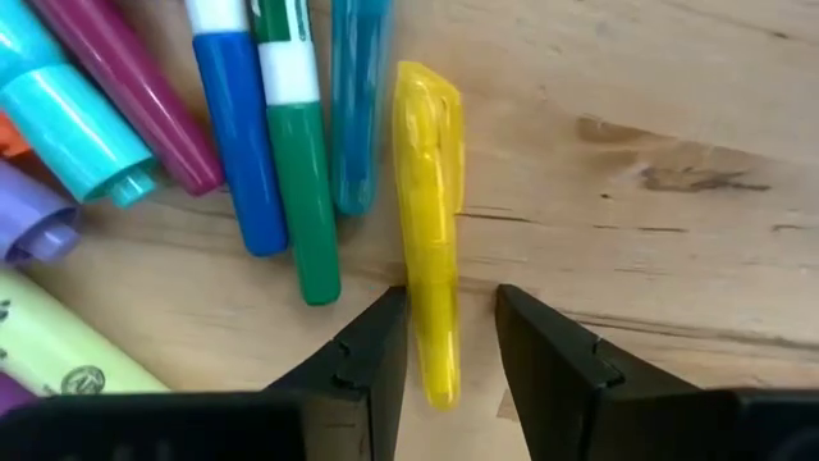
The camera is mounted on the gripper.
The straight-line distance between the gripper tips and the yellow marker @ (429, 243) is 0.9 inches.
